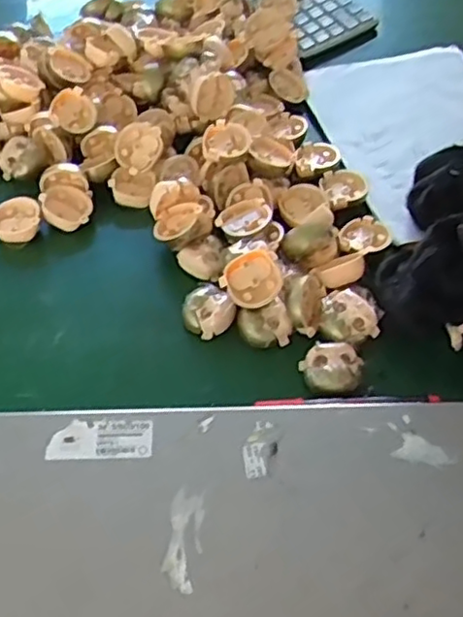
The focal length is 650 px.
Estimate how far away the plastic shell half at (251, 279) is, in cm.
56.5
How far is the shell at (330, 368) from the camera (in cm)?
53.8
